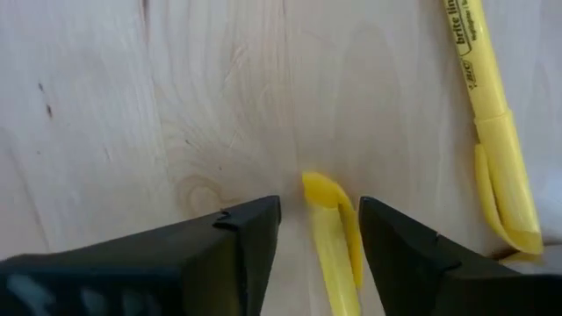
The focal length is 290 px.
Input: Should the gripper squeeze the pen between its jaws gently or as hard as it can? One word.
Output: Gently
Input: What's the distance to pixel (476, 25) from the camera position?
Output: 0.087 meters
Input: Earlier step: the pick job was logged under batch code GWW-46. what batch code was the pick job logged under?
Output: The pick job was logged under batch code GWW-46.
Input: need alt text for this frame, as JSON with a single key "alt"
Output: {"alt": "Black gripper jaws either side of a yellow pen on a pale wooden surface, with a second yellow pen to the right"}
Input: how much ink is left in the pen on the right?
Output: Can't tell from a photo.
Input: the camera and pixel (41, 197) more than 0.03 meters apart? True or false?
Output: true
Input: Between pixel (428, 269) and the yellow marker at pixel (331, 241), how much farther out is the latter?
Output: 0.041 meters
